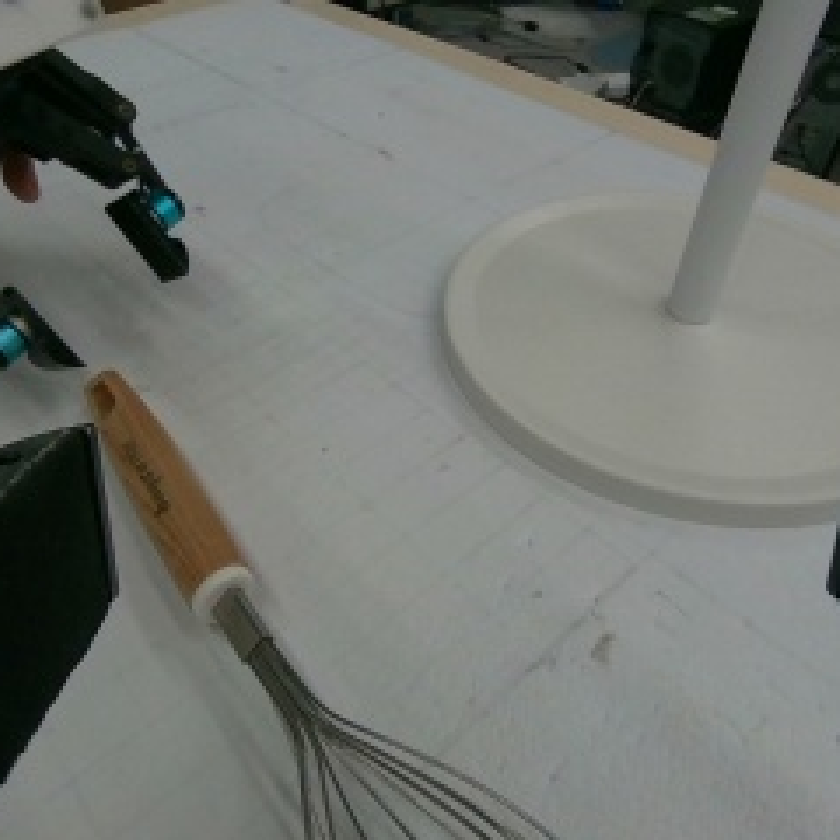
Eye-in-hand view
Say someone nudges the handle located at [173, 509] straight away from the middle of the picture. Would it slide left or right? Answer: left
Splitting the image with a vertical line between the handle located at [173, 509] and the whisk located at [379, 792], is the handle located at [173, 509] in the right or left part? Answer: left
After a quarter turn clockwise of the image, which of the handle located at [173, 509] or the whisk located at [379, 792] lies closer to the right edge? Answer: the handle
